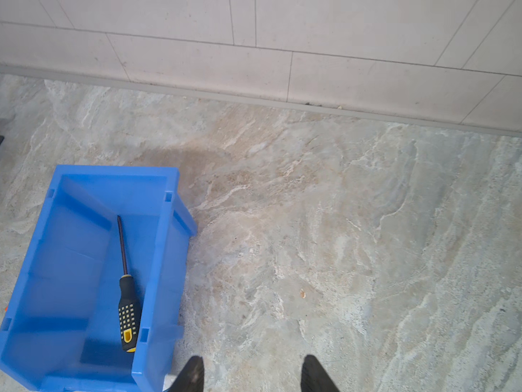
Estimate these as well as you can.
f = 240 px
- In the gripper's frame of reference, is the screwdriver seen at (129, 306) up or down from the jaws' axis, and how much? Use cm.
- Down: 14.4cm
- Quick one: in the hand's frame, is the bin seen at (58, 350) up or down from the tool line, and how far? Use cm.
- Down: 16.9cm
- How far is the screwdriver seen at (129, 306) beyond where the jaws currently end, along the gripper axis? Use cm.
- 17.4cm
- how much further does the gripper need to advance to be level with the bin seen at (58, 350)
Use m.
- 0.131m
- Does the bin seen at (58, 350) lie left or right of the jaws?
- Left
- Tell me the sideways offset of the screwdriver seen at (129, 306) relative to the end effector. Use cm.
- Left: 16.3cm
